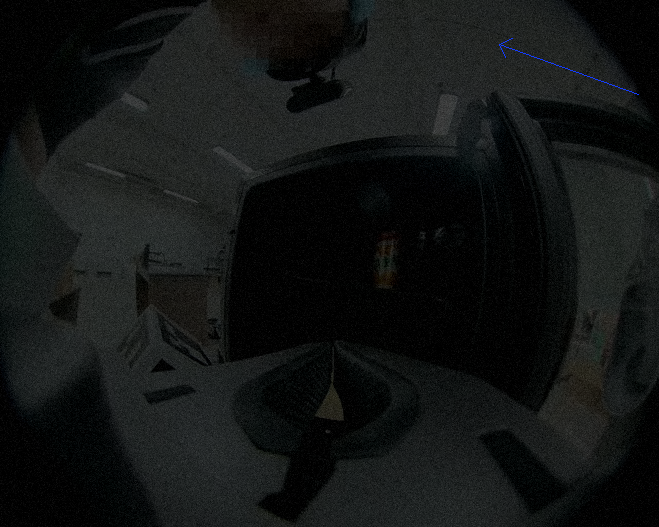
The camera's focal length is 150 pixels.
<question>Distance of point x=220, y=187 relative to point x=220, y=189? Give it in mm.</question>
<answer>121 mm</answer>
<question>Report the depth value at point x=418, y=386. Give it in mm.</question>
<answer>49 mm</answer>
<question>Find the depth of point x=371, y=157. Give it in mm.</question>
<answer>161 mm</answer>
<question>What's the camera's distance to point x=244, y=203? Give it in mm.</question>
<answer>248 mm</answer>
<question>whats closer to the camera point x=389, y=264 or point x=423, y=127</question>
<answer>point x=389, y=264</answer>
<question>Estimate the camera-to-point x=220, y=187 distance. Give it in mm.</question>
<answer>3670 mm</answer>
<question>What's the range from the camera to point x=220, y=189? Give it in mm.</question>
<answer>3766 mm</answer>
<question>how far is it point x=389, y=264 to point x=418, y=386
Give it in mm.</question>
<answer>280 mm</answer>
